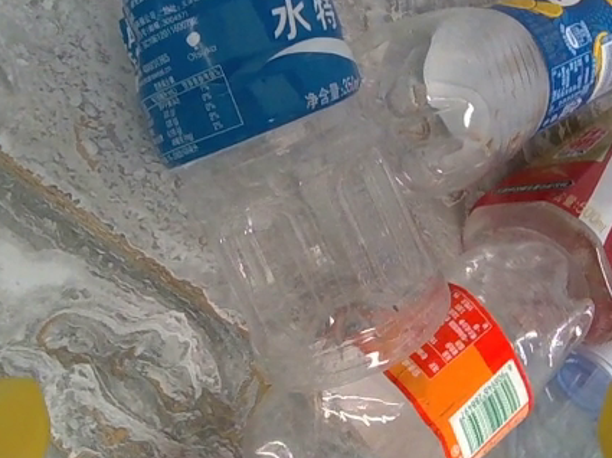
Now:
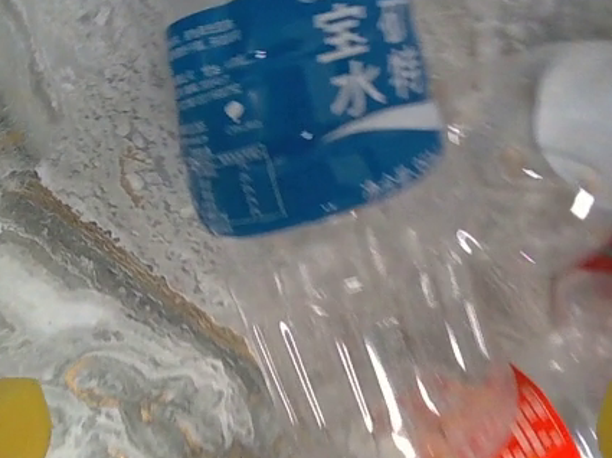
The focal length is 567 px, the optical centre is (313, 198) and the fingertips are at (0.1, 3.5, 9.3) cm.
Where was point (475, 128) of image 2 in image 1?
[380, 73]
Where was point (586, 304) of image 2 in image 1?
[491, 234]
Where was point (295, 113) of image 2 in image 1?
[246, 35]
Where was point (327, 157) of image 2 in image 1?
[274, 72]
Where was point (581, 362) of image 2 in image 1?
[494, 270]
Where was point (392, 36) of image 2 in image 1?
out of view
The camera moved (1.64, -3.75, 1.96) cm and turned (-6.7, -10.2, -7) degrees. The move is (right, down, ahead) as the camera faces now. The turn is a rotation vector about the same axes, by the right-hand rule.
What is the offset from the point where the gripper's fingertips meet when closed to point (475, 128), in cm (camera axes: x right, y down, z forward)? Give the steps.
In image 1: (380, 73)
Lens distortion: small
Without the rotation = (380, 73) rotated by (6.7, 10.2, 7) degrees = (510, 11)
Shift in y = 11 - 128 = -117 px
Pixels from centre = 11 - 198 = -187 px
Depth = (focal length * move down - pixels from centre * move ahead) / shift = (567 * (-3.75) - (-187) * 1.96) / (-117) = (-2126.25 - (-366.52)) / (-117) = -1759.73 / (-117) = 15.0 cm
Right of the camera = (x - centre x) * depth / focal length = (475 - 313) * 15.0 / 567 = 4.3 cm
Down from the camera = (y - centre y) * depth / focal length = (128 - 198) * 15.0 / 567 = -1.9 cm
From the fingertips = (right, down, depth) - fingertips = (4.3, -1.9, 15.0) - (0.1, 3.5, 9.3) = (4.2, -5.4, 5.7) cm
Is that point where the fingertips would close? no
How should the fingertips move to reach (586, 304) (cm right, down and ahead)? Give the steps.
In image 1: (491, 234)
Lens distortion: small
Without the rotation = (491, 234) rotated by (6.7, 10.2, 7) degrees = (607, 197)
Shift in y = 197 - 304 = -107 px
Pixels from centre = 197 - 198 = -1 px
Depth = (focal length * move down - pixels from centre * move ahead) / shift = (567 * (-3.75) - (-1) * 1.96) / (-107) = (-2126.25 - (-1.96)) / (-107) = -2124.29 / (-107) = 19.9 cm
Right of the camera = (x - centre x) * depth / focal length = (586 - 313) * 19.9 / 567 = 9.6 cm
Down from the camera = (y - centre y) * depth / focal length = (304 - 198) * 19.9 / 567 = 3.7 cm
From the fingertips = (right, down, depth) - fingertips = (9.6, 3.7, 19.9) - (0.1, 3.5, 9.3) = (9.5, 0.2, 10.6) cm
Is that point where the fingertips would close? no
